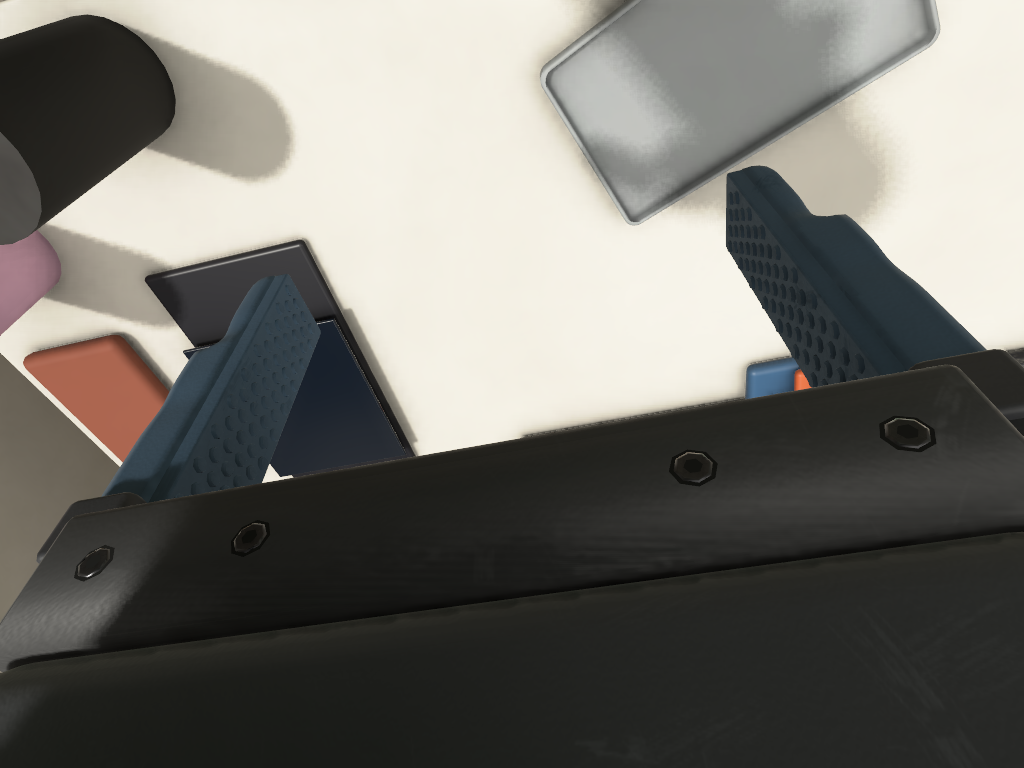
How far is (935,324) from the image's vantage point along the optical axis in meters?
0.084

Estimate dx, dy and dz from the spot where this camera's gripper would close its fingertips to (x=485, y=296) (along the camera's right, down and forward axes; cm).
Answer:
(-1.9, -3.7, 30.4)

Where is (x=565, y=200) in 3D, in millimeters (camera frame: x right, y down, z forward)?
(37, -128, 403)

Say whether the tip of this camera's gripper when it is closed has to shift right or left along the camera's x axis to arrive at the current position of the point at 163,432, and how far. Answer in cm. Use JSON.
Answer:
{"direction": "left", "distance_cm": 6.4}

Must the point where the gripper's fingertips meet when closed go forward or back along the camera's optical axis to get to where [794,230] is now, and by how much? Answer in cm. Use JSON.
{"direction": "back", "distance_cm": 4.0}

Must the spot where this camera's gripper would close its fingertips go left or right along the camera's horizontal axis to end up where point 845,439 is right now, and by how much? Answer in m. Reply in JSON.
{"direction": "right", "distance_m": 0.035}

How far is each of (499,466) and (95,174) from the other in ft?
1.080

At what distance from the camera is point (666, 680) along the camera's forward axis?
0.147ft

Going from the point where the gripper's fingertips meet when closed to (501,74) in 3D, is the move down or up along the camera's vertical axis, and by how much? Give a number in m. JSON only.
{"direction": "up", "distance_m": 0.155}

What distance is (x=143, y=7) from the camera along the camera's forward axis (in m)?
0.324

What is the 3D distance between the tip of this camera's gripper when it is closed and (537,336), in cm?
33.2

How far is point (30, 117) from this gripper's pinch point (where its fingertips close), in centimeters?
24.3

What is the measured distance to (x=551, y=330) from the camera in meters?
0.476

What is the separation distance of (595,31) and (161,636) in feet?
1.167

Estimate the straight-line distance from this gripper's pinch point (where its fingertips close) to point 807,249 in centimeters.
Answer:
7.1

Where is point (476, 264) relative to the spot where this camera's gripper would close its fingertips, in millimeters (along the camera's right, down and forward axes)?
(-25, -58, 285)

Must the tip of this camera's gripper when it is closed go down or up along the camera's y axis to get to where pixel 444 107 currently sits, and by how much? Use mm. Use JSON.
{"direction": "up", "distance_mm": 141}

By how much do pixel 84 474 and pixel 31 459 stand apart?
0.106 meters

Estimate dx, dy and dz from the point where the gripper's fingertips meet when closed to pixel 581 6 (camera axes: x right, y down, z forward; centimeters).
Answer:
(4.1, -18.2, 17.8)

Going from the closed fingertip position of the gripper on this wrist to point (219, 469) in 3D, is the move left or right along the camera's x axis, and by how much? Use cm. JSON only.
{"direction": "left", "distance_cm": 5.4}
